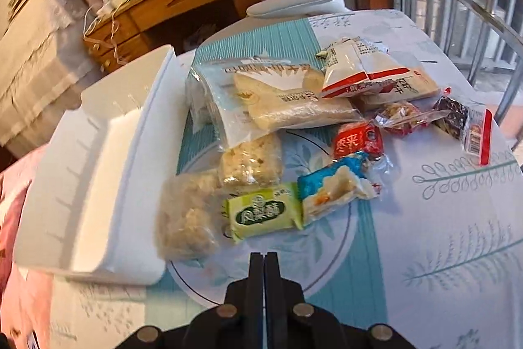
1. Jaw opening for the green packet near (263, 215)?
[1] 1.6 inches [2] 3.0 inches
[1]
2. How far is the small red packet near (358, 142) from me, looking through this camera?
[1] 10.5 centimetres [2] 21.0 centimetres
[2]
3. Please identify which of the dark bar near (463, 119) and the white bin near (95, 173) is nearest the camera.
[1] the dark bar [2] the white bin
[1]
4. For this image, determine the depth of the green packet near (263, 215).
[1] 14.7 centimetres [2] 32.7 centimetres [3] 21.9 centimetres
[3]
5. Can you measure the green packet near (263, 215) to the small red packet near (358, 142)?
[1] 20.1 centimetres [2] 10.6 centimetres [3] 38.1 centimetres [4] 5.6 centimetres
[2]
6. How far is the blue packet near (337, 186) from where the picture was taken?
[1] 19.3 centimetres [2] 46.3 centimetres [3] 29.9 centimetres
[1]
